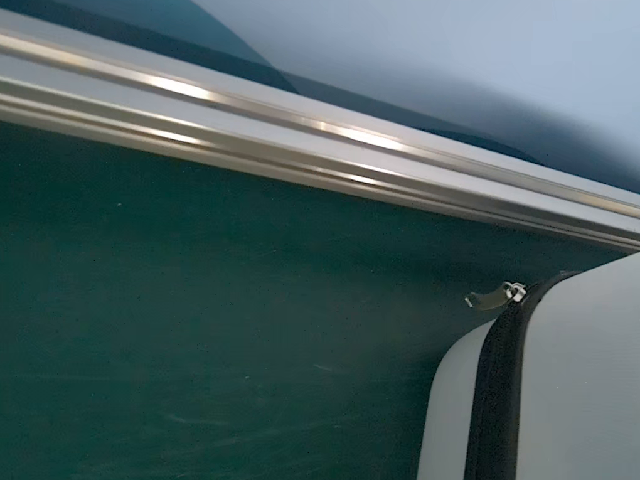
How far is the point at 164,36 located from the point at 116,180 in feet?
0.274

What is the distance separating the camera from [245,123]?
0.234m

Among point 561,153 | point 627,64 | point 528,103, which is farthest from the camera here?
point 561,153

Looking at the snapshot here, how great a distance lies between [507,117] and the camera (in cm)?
27.0

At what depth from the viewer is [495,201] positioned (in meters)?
0.251

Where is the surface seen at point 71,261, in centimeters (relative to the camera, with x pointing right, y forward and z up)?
(-12.8, 26.9, -1.2)

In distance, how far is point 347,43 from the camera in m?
0.239

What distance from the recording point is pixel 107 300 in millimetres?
265

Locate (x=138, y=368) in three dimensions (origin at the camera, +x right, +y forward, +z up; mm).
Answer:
(-93, 257, -66)

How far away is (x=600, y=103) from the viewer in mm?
243

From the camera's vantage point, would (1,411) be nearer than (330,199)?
Yes

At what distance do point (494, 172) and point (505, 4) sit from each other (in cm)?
9.1

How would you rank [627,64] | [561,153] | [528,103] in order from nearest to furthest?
1. [627,64]
2. [528,103]
3. [561,153]

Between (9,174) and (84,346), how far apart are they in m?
0.097

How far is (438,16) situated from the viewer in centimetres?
21.1

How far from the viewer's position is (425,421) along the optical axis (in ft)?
0.889

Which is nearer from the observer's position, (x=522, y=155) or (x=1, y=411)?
(x=1, y=411)

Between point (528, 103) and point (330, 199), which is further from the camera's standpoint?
point (330, 199)

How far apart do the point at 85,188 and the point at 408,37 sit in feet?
0.658

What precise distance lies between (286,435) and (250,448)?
20mm

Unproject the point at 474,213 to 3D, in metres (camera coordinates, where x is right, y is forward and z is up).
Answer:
(0.102, 0.263, 0.016)

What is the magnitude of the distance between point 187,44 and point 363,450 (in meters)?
0.243

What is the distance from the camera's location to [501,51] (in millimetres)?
223
